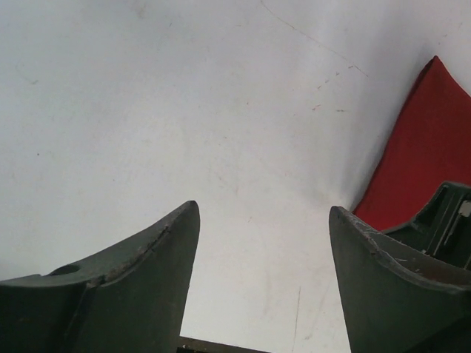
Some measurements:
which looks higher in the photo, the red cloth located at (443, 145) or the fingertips the red cloth located at (443, 145)
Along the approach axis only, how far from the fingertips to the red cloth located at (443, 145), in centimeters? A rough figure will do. 20 cm
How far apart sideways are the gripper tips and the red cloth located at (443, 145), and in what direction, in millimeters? right 225 mm
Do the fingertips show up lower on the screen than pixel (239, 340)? no
